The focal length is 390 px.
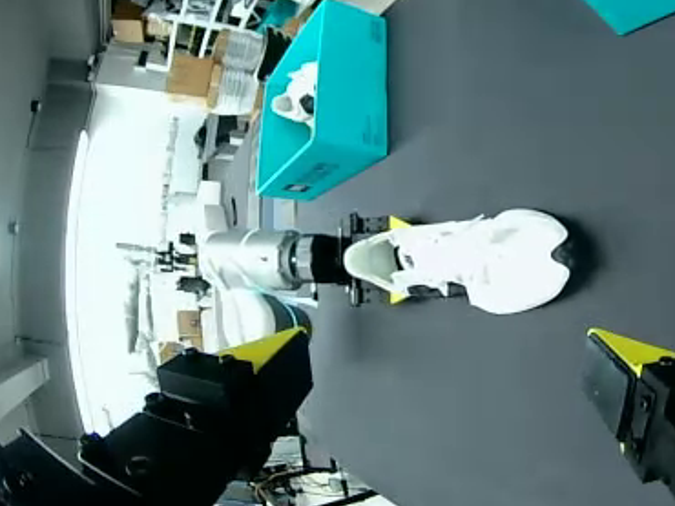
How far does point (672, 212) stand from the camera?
229 mm

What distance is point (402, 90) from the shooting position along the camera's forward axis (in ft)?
1.97

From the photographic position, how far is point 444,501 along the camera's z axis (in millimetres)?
510

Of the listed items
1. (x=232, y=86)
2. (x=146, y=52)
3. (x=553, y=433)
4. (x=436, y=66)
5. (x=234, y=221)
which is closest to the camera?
(x=553, y=433)

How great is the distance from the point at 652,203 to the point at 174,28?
4692 millimetres

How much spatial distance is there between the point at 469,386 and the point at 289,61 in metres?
0.76

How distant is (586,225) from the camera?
0.31m

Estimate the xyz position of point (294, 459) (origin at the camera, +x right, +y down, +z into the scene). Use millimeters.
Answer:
(-348, 1282, 2164)

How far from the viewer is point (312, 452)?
1949 mm

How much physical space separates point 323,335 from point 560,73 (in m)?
0.73

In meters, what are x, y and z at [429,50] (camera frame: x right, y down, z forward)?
(0.133, -0.320, 0.533)

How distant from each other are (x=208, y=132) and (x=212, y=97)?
1.48 m

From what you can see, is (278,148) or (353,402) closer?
(353,402)

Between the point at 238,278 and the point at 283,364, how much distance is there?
1.785 ft

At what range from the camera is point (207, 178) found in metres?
4.49

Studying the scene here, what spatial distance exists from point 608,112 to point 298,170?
54.5 centimetres

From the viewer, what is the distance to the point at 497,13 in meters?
0.40

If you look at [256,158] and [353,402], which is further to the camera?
[256,158]

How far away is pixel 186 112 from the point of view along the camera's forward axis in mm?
4431

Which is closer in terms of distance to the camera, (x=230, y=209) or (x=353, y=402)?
(x=353, y=402)

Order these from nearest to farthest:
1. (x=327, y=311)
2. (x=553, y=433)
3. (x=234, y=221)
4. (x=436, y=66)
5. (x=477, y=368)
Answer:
(x=553, y=433), (x=477, y=368), (x=436, y=66), (x=327, y=311), (x=234, y=221)

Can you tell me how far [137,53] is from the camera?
420.2 centimetres

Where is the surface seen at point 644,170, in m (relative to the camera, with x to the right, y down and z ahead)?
(0.265, -0.066, 0.250)
